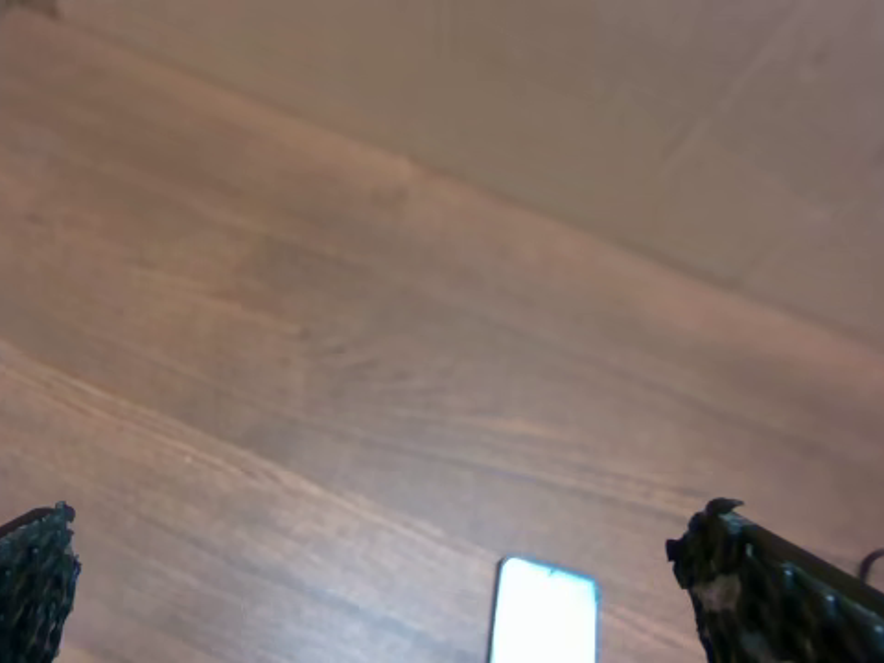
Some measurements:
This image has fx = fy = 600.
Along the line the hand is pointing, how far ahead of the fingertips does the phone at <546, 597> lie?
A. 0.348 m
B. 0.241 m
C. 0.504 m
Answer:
B. 0.241 m
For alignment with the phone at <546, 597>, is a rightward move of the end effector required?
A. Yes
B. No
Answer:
A. Yes
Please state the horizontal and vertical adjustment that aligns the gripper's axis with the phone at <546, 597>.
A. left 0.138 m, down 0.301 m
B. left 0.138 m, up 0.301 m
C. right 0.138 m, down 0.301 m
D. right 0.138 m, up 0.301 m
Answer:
C. right 0.138 m, down 0.301 m
